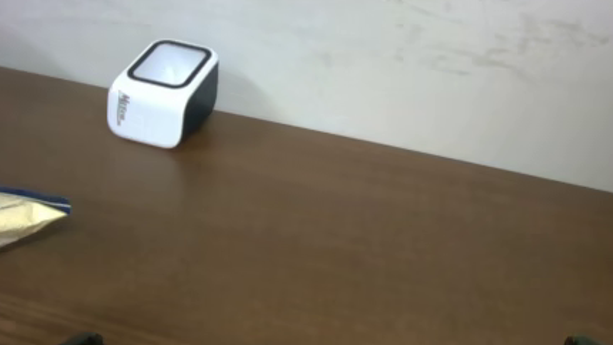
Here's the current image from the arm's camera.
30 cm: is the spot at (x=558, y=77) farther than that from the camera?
yes
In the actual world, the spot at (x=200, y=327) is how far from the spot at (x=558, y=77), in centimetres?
about 48.9 cm
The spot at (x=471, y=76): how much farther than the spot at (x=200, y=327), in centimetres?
about 25.2 cm
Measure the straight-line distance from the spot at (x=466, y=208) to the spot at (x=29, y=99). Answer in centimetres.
about 54.7 cm
